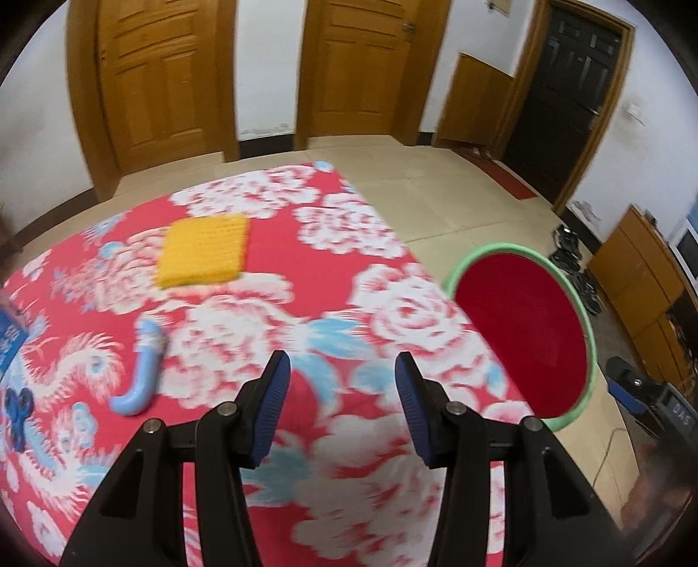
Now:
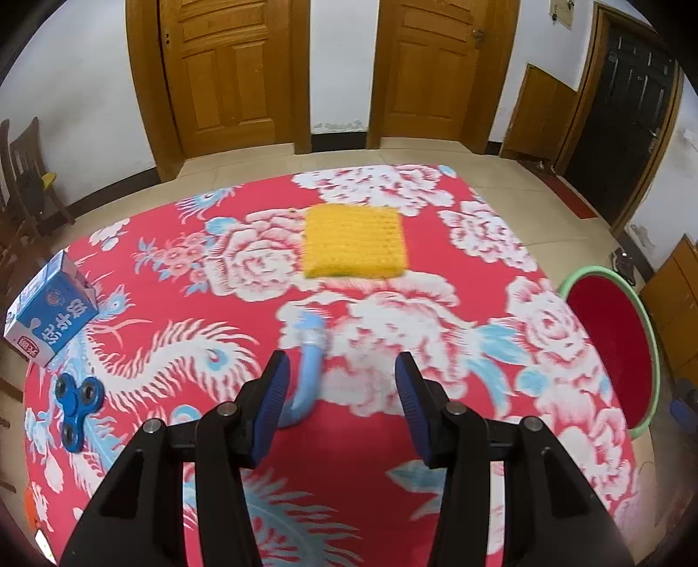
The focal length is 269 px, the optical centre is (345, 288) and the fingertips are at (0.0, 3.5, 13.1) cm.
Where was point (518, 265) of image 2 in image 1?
[377, 253]
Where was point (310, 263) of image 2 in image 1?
[161, 276]
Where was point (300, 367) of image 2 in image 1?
[136, 367]
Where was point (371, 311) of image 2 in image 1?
[204, 314]
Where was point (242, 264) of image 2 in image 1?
[119, 283]
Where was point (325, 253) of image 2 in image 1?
[172, 265]
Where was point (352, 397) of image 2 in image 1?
[180, 392]
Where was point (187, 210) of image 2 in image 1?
[89, 238]
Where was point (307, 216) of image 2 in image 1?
[170, 232]
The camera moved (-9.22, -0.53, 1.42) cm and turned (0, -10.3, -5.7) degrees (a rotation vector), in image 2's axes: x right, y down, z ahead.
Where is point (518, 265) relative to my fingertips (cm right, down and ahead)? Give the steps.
Match in image 1: (377, 253)
Lens distortion: too large to triangulate
Estimated depth ≈ 22.3 cm
Right of the camera ≈ 16.8 cm
Down from the camera ≈ -2.2 cm
Offset = (right, down, depth) - fingertips = (16.8, -2.2, 22.3) - (0.0, 3.5, 13.1) = (16.8, -5.7, 9.2) cm
Would closing now pinch that exact spot? no
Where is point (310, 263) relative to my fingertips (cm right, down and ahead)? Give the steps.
Match in image 1: (161, 276)
Lens distortion: too large to triangulate
Estimated depth ≈ 19.7 cm
Right of the camera = (x - centre x) * depth / focal length = (310 - 345) * 19.7 / 269 = -2.6 cm
Down from the camera = (y - centre y) * depth / focal length = (263 - 288) * 19.7 / 269 = -1.8 cm
Offset = (right, down, depth) - fingertips = (-2.6, -1.8, 19.7) - (0.0, 3.5, 13.1) = (-2.6, -5.3, 6.6) cm
Would closing now pinch that exact spot? no
